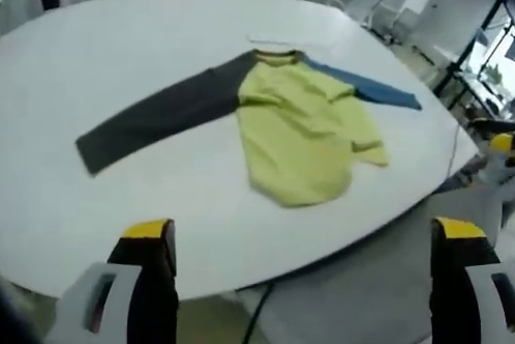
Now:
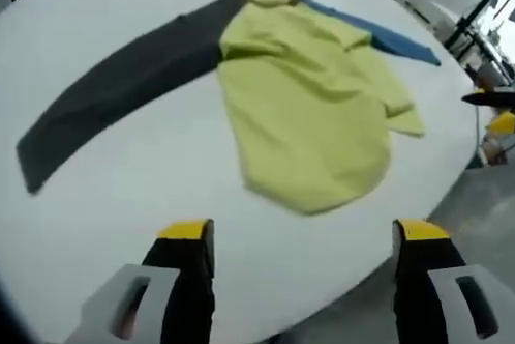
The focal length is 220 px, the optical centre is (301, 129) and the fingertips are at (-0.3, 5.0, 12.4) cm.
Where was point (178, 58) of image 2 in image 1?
[209, 102]
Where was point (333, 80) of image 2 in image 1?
[315, 124]
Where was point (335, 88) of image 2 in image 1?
[315, 130]
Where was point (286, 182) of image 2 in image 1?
[276, 187]
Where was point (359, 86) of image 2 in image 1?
[333, 129]
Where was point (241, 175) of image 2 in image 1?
[248, 180]
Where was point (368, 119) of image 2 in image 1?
[336, 152]
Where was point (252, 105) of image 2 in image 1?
[259, 138]
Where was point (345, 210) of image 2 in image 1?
[314, 209]
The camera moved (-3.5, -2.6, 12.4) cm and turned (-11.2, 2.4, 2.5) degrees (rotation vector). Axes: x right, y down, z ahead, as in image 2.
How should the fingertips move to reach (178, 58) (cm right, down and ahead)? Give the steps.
Match in image 1: (209, 102)
Lens distortion: too large to triangulate
Depth by eye ~ 23.3 cm
Right of the camera ~ -15.4 cm
Down from the camera ~ -8.8 cm
Offset = (right, down, depth) - fingertips = (-15.4, -8.8, 23.3) - (-0.3, 5.0, 12.4) = (-15.1, -13.8, 10.9) cm
Between the fingers? no
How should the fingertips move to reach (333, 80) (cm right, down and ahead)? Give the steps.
Match in image 1: (315, 124)
Lens distortion: small
Corrected for the turn = (315, 124) rotated by (11.2, -2.4, -2.5) degrees = (305, 80)
Disparity in x = 305 - 333 = -28 px
Pixels from centre = 305 - 301 = 4 px
Depth = (focal length * move right - pixels from centre * move ahead) / disparity = (220 * (-3.5) - 4 * 12.4) / (-28) = (-770 - 49.6) / (-28) = -819.6 / (-28) = 29.3 cm
Right of the camera ~ 4.4 cm
Down from the camera ~ -6.7 cm
Offset = (right, down, depth) - fingertips = (4.4, -6.7, 29.3) - (-0.3, 5.0, 12.4) = (4.7, -11.7, 16.9) cm
Between the fingers? no
